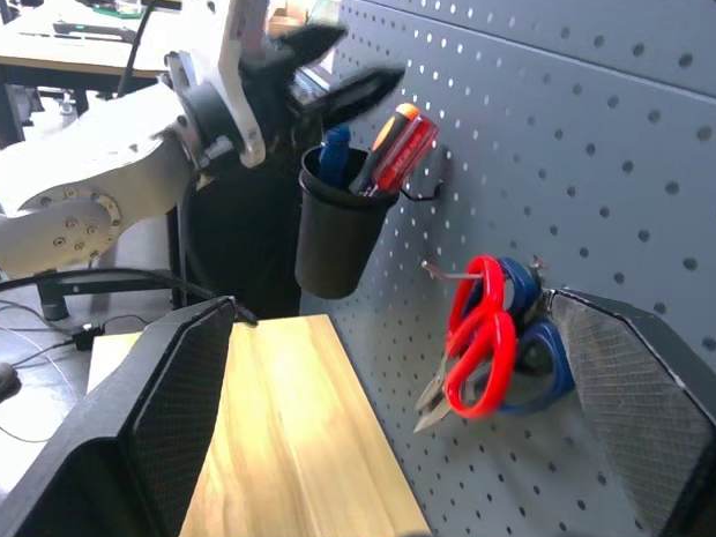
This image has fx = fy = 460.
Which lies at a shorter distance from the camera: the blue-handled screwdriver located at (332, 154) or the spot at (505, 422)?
the spot at (505, 422)
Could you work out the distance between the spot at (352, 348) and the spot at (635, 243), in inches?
15.2 inches
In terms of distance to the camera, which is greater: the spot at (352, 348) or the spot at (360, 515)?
the spot at (352, 348)
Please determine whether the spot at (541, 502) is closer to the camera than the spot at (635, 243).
no
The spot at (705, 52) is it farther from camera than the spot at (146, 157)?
no
